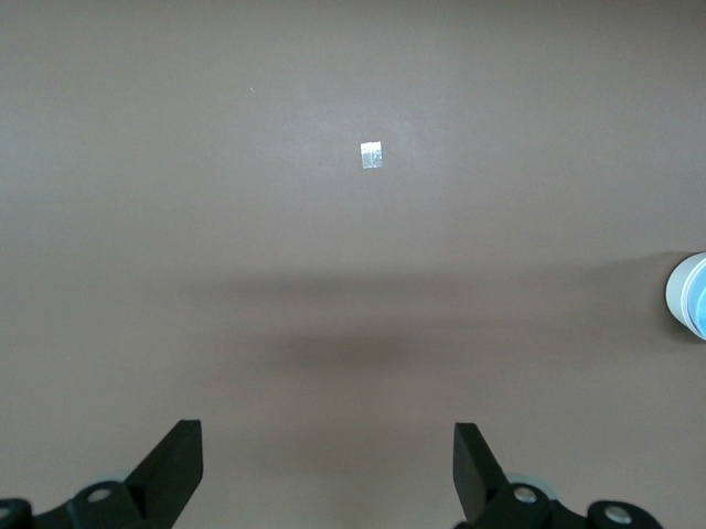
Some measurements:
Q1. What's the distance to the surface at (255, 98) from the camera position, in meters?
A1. ~0.50 m.

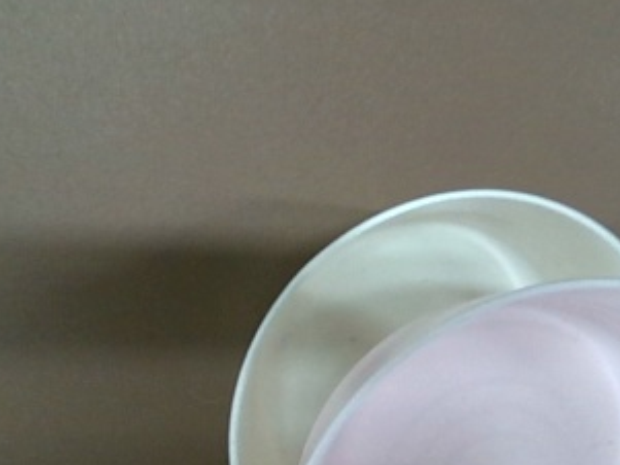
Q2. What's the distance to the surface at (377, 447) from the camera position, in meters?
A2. ~0.19 m.

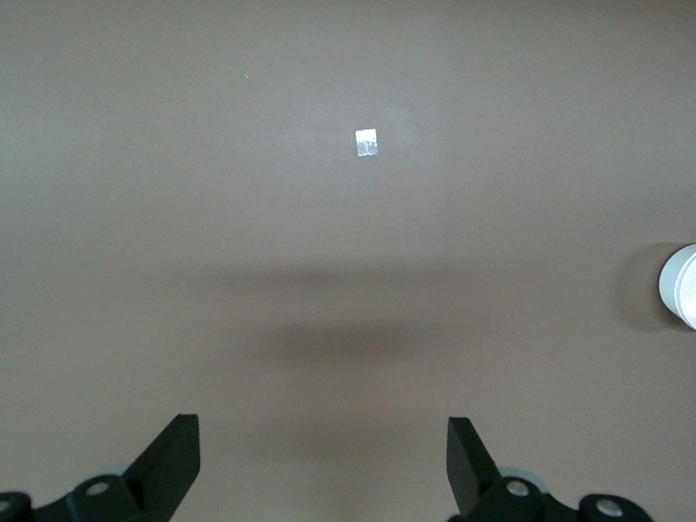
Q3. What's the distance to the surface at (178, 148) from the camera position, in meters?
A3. ~0.51 m.

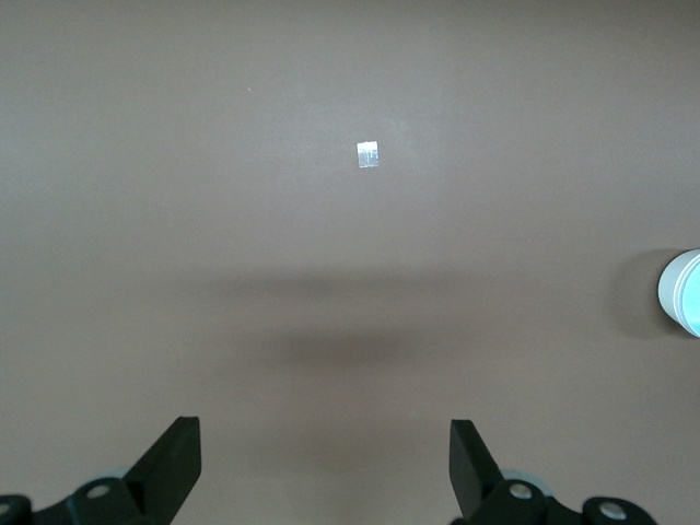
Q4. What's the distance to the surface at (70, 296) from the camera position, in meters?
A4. ~0.55 m.

